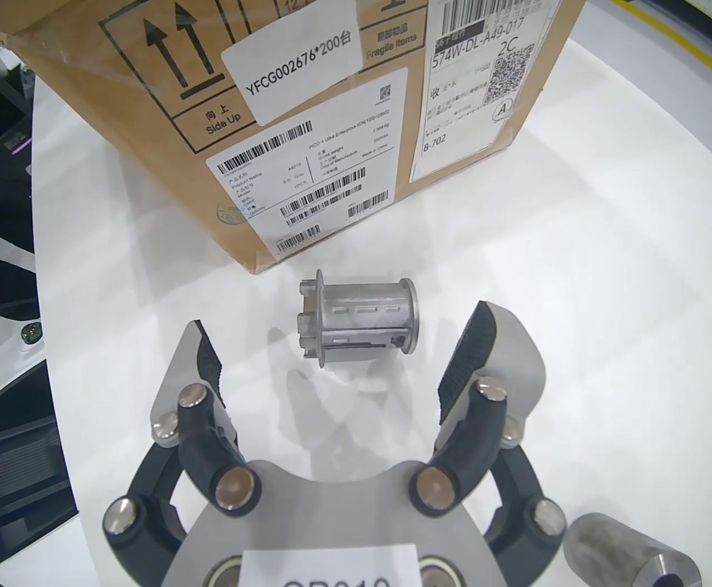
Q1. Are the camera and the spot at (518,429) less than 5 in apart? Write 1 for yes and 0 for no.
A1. 1

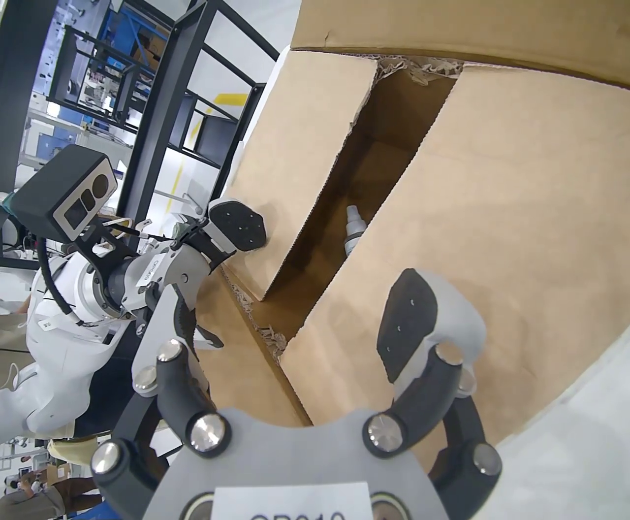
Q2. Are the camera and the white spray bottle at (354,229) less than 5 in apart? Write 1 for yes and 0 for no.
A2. 0

